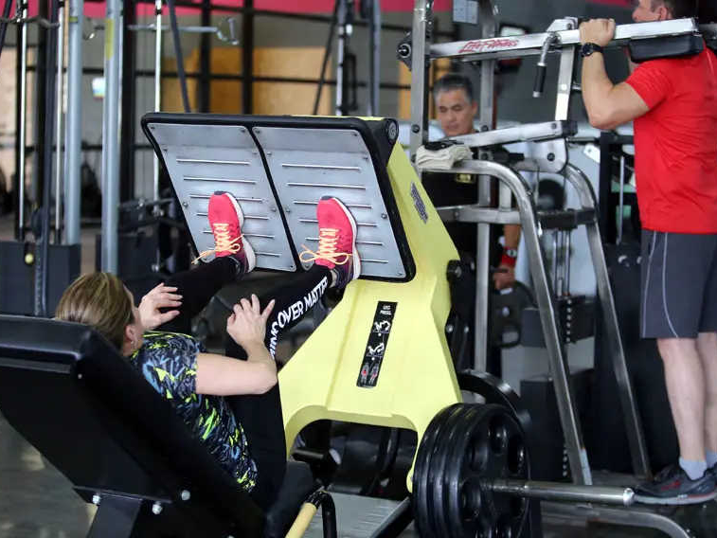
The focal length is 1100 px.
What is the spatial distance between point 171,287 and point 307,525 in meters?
0.68

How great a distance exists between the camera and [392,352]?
295 centimetres

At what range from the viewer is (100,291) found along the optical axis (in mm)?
2109

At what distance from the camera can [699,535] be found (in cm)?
341

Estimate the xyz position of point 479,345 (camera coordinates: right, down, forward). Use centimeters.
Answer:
(39, 24, 350)

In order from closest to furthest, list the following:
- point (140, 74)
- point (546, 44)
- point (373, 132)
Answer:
point (373, 132), point (546, 44), point (140, 74)

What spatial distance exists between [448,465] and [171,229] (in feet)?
14.8

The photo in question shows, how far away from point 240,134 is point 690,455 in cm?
169

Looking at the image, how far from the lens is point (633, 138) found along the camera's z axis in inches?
145

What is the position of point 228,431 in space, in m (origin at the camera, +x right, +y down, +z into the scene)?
(-0.28, 0.35, 2.38)

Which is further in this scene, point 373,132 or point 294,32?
point 294,32

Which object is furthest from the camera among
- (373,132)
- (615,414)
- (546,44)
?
(615,414)

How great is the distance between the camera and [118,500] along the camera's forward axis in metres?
2.22

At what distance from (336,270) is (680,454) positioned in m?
1.33

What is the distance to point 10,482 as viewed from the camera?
394 cm

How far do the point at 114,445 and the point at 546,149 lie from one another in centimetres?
572

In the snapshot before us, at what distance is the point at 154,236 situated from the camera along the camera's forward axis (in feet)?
19.3

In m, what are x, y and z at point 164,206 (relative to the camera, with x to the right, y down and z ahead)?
(-1.18, -0.38, 6.68)

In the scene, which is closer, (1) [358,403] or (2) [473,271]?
(1) [358,403]

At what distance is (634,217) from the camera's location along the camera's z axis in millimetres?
3981

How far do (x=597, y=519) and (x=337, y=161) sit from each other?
1535 millimetres

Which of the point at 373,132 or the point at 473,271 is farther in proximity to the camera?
the point at 473,271

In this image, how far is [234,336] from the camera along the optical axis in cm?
241
